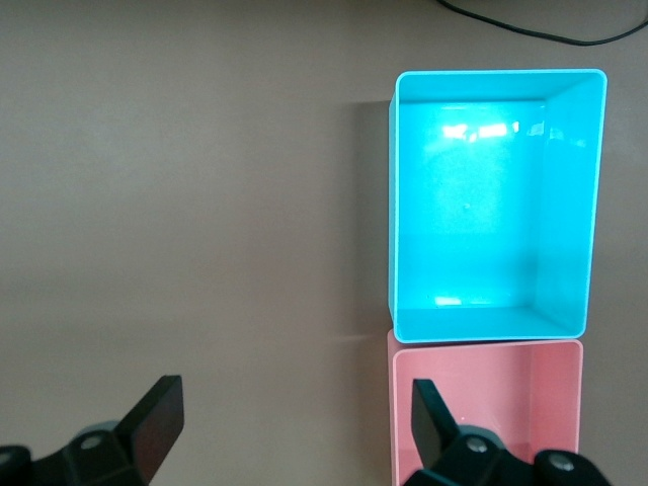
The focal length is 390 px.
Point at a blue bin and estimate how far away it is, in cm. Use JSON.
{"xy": [496, 149], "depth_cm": 54.5}
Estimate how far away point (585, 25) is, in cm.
52.1
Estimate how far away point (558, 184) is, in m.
0.519
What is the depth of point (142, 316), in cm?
57.6
